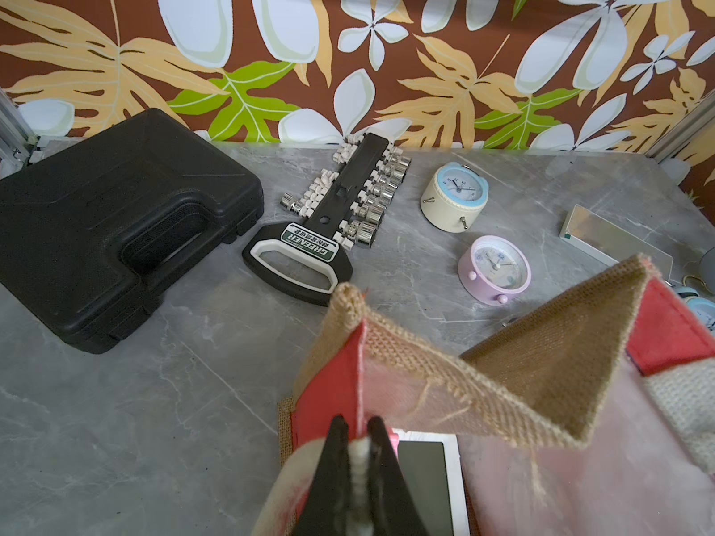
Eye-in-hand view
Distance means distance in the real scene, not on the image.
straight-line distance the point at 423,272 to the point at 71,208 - 391 mm
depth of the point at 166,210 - 309 mm
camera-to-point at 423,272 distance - 406 mm
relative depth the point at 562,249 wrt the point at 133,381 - 192 mm
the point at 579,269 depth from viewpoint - 462 mm
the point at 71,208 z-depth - 289 mm
